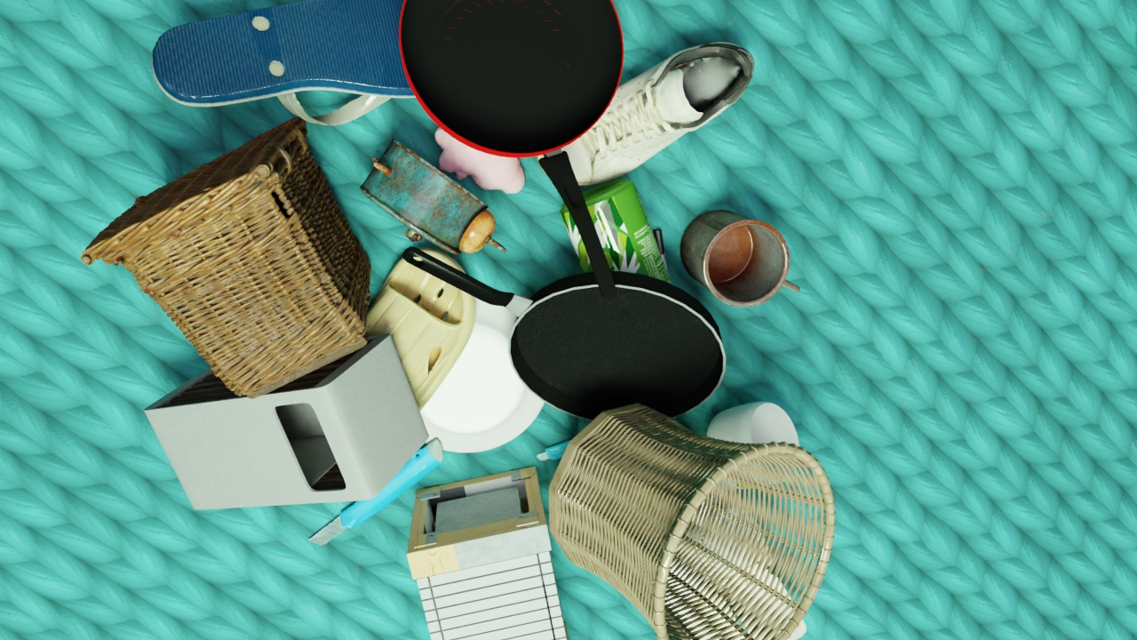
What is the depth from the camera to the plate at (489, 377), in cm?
91.3
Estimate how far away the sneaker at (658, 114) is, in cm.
82.1
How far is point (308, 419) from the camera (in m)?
0.75
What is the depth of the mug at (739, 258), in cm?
87.0
